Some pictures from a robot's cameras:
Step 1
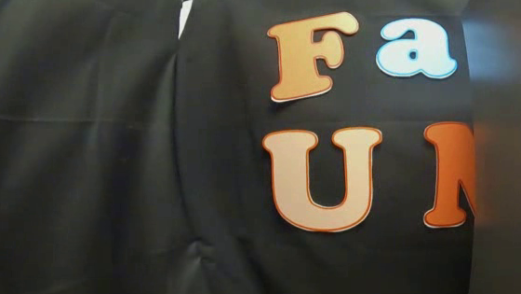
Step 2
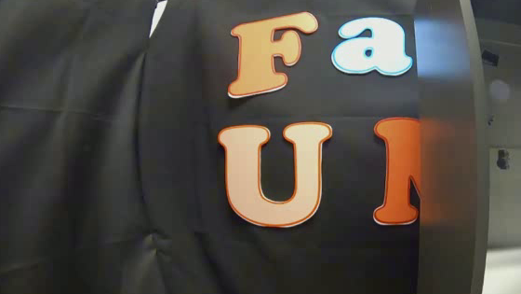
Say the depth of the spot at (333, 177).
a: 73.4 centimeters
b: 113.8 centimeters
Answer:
a
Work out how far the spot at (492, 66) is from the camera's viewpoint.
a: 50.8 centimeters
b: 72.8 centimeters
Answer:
a
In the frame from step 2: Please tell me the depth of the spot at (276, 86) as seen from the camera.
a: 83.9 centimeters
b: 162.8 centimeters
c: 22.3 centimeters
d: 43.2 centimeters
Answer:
a
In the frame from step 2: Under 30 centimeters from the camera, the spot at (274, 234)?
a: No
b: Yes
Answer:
a
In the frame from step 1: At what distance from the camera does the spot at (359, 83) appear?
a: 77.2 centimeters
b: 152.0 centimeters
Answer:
a
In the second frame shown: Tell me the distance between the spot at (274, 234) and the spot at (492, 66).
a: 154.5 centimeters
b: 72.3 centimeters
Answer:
b
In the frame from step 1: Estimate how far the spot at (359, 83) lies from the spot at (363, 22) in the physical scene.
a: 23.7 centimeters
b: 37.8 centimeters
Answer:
a
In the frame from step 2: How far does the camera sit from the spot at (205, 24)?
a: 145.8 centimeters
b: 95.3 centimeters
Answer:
b
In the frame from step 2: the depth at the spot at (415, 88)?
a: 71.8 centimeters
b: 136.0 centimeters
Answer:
a
